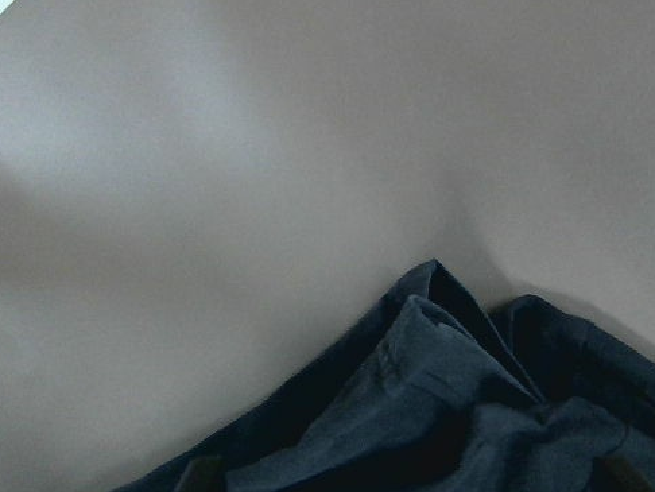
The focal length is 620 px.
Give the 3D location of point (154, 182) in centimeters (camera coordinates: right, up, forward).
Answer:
(-8.4, 3.1, 30.9)

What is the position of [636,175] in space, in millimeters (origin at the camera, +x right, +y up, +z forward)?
(118, 27, 232)

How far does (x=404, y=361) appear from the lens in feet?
0.786

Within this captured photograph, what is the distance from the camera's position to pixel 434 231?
0.847 feet

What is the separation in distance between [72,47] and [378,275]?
213 mm

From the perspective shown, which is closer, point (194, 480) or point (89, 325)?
point (194, 480)

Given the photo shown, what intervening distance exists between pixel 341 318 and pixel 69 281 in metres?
0.141

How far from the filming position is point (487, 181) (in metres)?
0.249

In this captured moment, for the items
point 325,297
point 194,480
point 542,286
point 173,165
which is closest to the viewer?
point 194,480

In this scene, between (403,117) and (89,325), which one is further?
(89,325)

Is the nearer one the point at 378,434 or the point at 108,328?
the point at 378,434

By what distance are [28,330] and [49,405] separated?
0.127 feet

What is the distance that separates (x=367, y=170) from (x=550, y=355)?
0.355 ft

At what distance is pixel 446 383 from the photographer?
0.777ft

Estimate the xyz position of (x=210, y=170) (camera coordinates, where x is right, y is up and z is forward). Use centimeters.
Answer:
(-5.6, 3.6, 30.1)

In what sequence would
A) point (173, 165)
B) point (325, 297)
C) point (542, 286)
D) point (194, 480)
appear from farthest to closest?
1. point (173, 165)
2. point (325, 297)
3. point (542, 286)
4. point (194, 480)

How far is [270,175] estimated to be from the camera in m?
0.290

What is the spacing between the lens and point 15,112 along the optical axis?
1.130 feet

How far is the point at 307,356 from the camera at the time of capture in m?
0.271

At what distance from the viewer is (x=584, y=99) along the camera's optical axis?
24.1 cm

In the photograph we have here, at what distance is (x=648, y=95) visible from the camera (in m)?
0.234

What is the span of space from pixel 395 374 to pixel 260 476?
70 mm

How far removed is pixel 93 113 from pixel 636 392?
0.934ft
